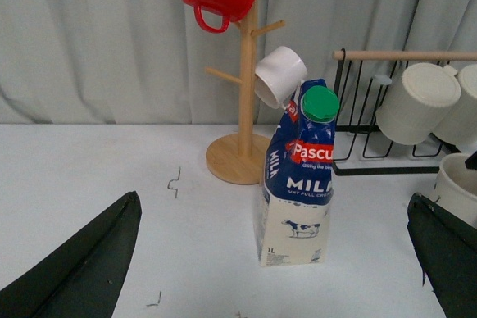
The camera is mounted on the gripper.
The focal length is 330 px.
If a depth image from this camera shows near things brighter, would the small white mug near (420, 98) appear darker than the green cap near (321, 105)?
yes
If the photo is rotated 180 degrees, on which side of the small white mug near (420, 98) does the green cap near (321, 105) appear, right or left?
right
To tow the small white mug near (420, 98) over to the green cap near (321, 105), which way should the robot drag it, right or left?
left
Which fits the blank to make this true, closer to or farther from: 'the small white mug near (420, 98) is ___ the camera than the green cap near (321, 105)'?
farther from
